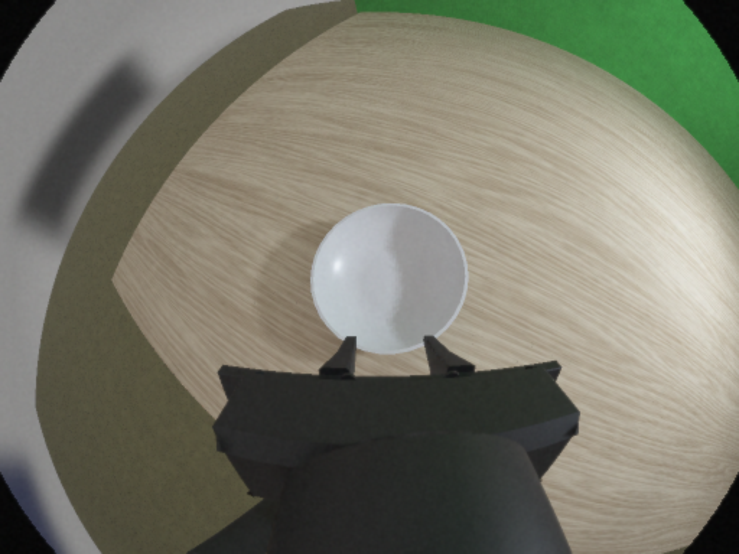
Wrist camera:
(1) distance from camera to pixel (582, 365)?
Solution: ~20.4 centimetres
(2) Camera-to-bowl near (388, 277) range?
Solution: ~26.6 centimetres
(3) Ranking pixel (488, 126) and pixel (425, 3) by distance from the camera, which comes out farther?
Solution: pixel (425, 3)
